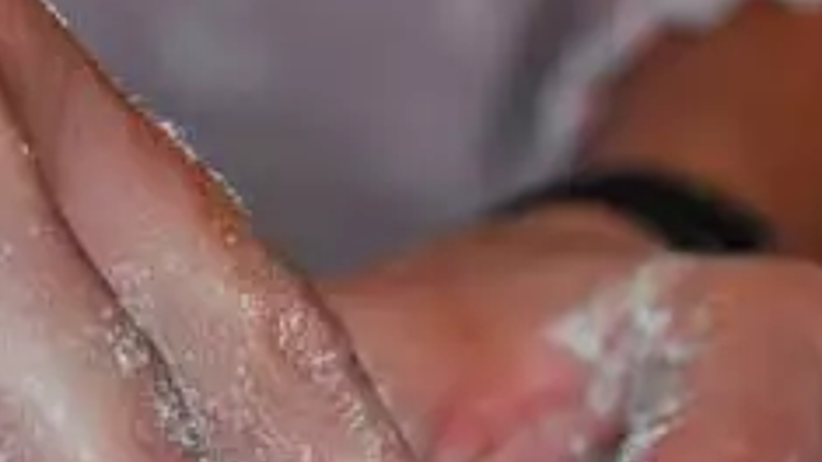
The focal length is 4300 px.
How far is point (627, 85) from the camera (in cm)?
58.0
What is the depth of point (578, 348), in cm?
46.2
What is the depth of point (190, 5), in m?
0.575
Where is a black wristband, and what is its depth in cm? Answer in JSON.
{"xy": [659, 208], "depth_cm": 51.8}
